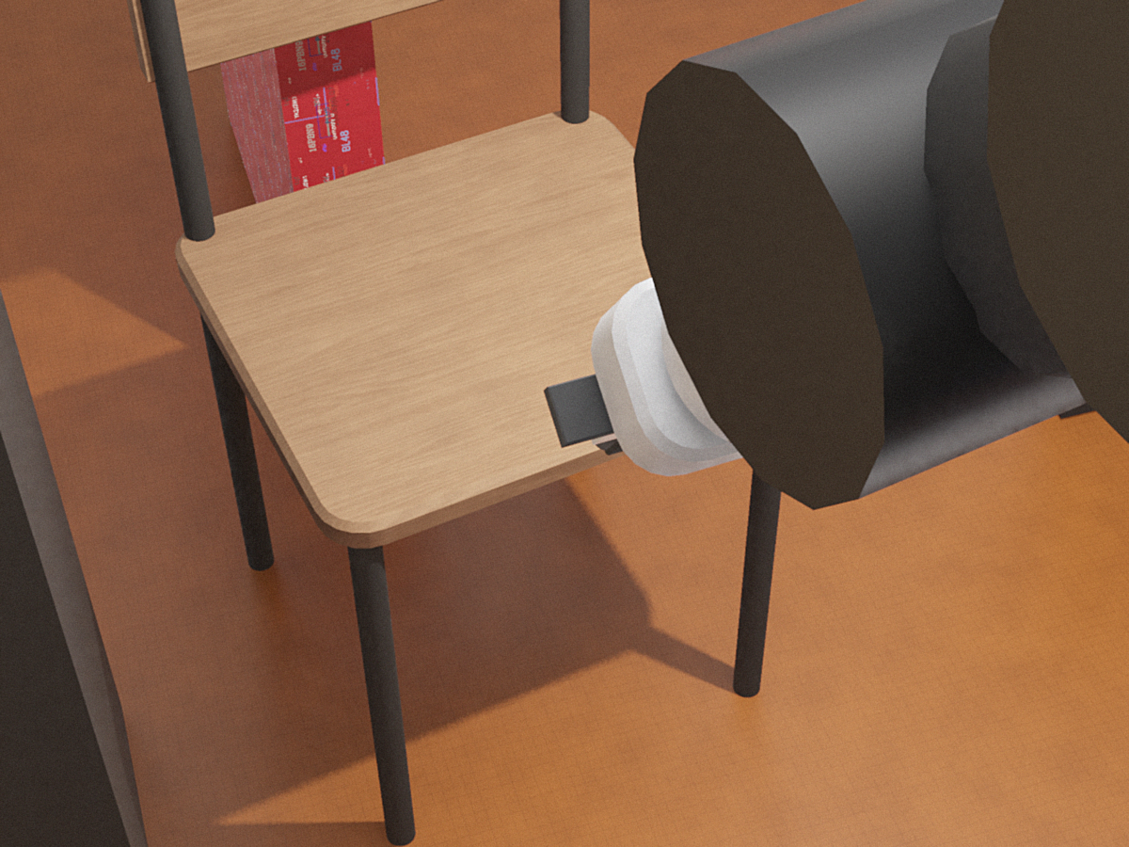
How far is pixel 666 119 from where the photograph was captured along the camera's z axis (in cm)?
39.6

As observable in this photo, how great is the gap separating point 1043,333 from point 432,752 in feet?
5.253

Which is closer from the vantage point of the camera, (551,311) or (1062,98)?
(1062,98)

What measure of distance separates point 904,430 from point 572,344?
1.273m

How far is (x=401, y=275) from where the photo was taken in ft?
5.559

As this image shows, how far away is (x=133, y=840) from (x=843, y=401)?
1.348 m

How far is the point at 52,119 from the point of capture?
261.8 centimetres

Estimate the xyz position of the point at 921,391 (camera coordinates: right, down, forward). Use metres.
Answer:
(0.066, -0.006, 0.358)

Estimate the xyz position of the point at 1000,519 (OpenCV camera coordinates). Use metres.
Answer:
(0.476, 0.104, 2.101)

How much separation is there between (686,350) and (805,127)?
0.290 feet

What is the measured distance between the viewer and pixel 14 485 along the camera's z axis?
124.1 cm

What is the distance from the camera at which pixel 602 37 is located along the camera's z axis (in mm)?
2745

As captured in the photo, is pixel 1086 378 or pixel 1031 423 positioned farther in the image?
pixel 1031 423

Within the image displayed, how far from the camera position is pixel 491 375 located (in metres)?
1.606

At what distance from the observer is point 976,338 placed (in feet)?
1.174

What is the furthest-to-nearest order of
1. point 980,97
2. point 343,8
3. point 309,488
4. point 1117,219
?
point 343,8, point 309,488, point 980,97, point 1117,219

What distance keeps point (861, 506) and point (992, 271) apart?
1.795 m

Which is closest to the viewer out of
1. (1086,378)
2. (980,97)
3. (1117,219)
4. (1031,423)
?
(1117,219)

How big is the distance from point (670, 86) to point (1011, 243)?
101 millimetres

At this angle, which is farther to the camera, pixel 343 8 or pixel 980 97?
pixel 343 8

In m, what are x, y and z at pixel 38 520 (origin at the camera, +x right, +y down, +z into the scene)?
(-0.370, 0.069, 1.353)

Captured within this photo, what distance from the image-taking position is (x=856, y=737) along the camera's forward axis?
1.902 meters

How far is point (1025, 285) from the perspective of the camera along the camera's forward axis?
312 millimetres
